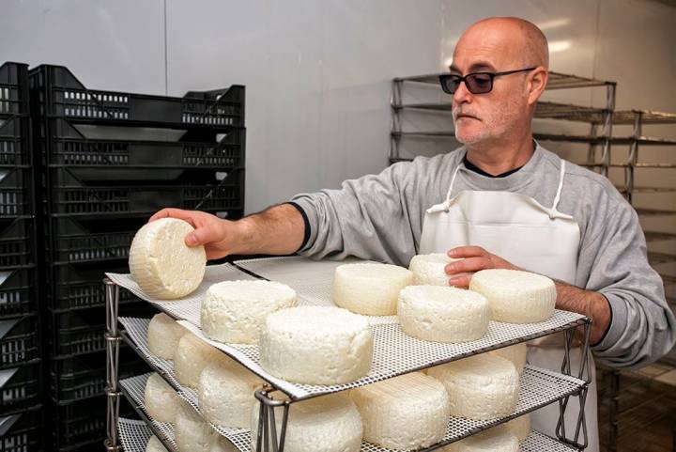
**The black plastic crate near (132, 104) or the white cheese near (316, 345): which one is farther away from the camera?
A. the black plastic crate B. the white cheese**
A. the black plastic crate

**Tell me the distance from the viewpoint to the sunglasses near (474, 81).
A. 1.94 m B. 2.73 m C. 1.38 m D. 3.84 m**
A. 1.94 m

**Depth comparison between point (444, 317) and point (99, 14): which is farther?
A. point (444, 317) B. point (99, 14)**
B. point (99, 14)

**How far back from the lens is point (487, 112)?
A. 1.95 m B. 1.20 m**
A. 1.95 m

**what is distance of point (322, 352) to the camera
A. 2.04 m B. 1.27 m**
B. 1.27 m

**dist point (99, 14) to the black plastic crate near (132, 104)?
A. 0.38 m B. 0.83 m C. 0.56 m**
A. 0.38 m

